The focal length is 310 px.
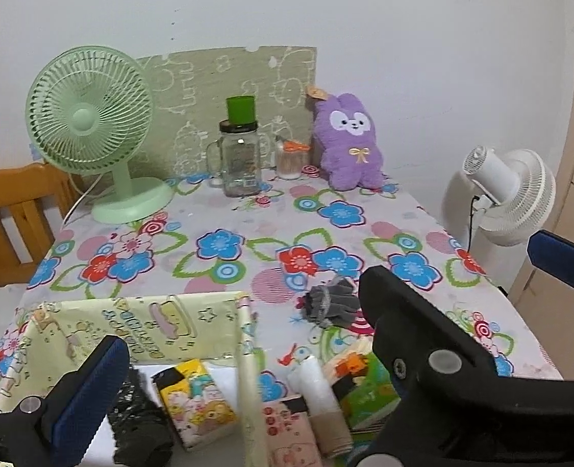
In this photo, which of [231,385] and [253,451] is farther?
[231,385]

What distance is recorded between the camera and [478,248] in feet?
3.547

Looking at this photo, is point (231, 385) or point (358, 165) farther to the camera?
point (358, 165)

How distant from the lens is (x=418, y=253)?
1.508 feet

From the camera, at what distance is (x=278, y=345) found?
32.0 cm

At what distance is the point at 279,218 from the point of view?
21.18 inches

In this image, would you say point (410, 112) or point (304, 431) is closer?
point (304, 431)

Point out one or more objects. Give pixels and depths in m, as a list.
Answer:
- fabric bin (172, 326): 0.247 m

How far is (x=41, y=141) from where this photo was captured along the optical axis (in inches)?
14.90

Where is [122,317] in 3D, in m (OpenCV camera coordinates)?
(-0.139, 0.071, 0.234)

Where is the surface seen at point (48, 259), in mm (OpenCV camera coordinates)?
(-412, 40, 428)

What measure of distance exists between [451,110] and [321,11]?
17.67 inches

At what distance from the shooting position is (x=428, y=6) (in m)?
0.579

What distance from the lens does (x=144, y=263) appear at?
1.411 feet

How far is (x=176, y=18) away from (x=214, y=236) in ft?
1.522

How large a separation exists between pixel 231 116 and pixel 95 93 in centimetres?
24.5

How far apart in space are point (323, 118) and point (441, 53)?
0.407 meters

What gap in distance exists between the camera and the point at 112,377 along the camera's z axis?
85 mm
